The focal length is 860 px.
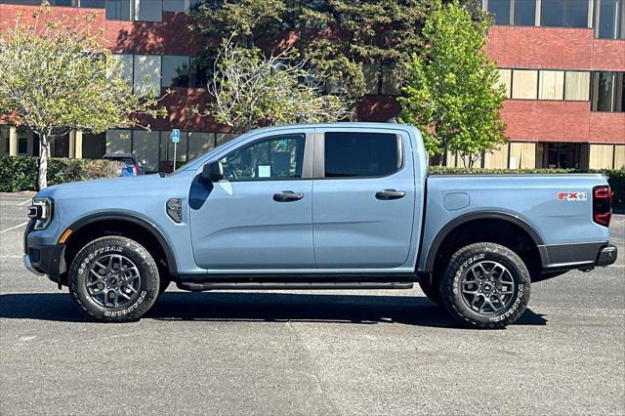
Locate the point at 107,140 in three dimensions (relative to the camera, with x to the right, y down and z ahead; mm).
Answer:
(-10986, -3645, 46219)

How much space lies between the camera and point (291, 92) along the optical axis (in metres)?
37.9

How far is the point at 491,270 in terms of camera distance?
27.2ft

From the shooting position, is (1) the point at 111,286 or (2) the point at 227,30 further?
(2) the point at 227,30

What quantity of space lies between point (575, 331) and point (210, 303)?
3969mm

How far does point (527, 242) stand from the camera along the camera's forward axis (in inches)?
338

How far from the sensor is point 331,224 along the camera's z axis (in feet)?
27.0

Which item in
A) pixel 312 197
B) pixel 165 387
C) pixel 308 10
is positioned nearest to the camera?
pixel 165 387

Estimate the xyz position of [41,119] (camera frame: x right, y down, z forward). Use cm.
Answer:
(-1074, -350, 3412)

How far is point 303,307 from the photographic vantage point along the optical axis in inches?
378

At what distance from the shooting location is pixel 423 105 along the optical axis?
40.0 m

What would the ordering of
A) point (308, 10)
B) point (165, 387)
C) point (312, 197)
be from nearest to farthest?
point (165, 387) < point (312, 197) < point (308, 10)

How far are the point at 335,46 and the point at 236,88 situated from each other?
675 centimetres

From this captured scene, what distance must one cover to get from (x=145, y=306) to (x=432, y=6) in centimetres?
3705

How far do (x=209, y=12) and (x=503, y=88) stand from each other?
14.5 metres

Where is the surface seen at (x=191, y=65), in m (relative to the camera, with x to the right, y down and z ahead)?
(-6.39, -7.53, 45.62)

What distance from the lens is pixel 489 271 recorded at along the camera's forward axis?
8.32 metres

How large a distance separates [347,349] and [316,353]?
32 centimetres

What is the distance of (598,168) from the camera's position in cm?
4684

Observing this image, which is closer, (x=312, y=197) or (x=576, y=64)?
(x=312, y=197)

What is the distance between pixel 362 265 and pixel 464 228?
109 cm

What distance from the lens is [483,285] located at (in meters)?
8.31

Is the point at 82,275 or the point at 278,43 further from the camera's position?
the point at 278,43
